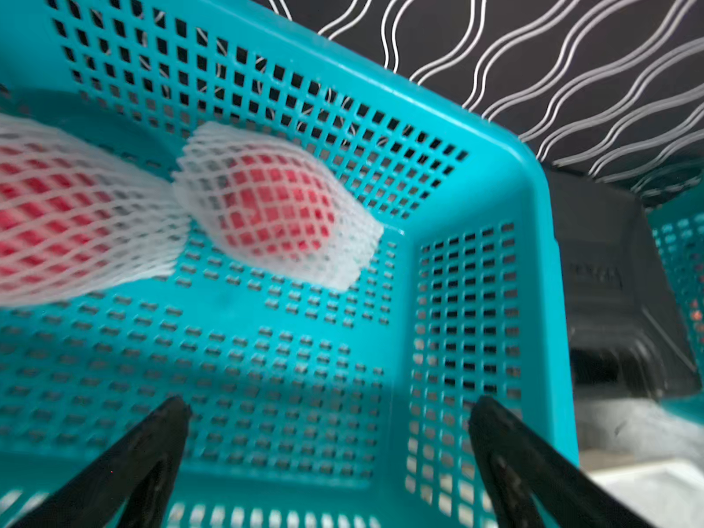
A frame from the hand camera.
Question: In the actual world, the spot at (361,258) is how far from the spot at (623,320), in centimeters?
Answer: 22.2 centimeters

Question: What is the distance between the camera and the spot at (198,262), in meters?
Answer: 0.199 meters

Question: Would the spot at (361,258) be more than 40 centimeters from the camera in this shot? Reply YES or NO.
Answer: NO

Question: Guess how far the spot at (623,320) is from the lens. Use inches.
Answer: 10.1 inches

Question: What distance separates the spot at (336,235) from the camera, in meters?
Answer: 0.182 meters

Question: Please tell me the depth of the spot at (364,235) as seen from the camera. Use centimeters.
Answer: 19.9 centimeters

